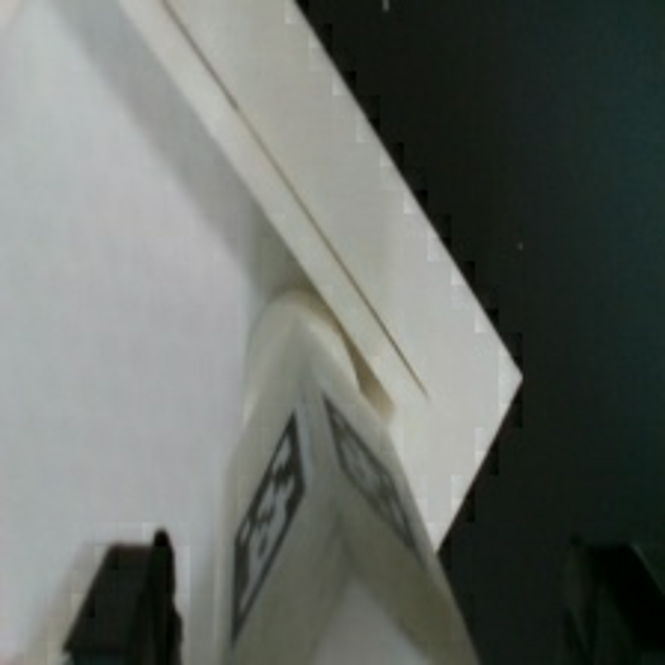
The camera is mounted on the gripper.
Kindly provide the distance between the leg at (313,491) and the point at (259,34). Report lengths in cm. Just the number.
6.9
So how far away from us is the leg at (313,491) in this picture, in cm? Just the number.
7.3
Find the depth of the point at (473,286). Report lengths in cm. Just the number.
16.0
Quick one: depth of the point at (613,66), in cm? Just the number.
15.7
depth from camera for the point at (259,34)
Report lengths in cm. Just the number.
11.3
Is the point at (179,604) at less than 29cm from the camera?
yes
